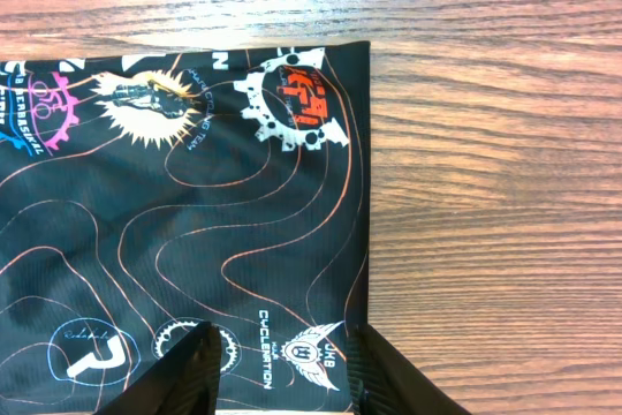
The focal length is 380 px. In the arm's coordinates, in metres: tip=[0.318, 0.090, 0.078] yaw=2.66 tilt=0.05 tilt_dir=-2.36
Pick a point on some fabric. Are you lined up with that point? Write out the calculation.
Fabric: at (143, 182)
Spot straight below the gripper: (280, 215)
Gap right in the picture ≈ -0.062 m
Gap up in the picture ≈ 0.015 m
Picture right, in the arm's axes = (cos(yaw), sin(yaw)) = (cos(2.66), sin(2.66)) = (-0.886, 0.463)
Picture up, in the arm's axes = (-sin(yaw), cos(yaw)) = (-0.463, -0.886)
Move = gap right × picture right + gap up × picture up = -0.062 × (-0.886, 0.463) + 0.015 × (-0.463, -0.886) = (0.048, -0.042) m
New position = tip + move = (0.318, 0.090) + (0.048, -0.042) = (0.366, 0.048) m
Distance to move = √(0.048² + (-0.042)²) = 0.064 m
Lined up (within 0.02 m)? 0.064 ≥ 0.02, so no
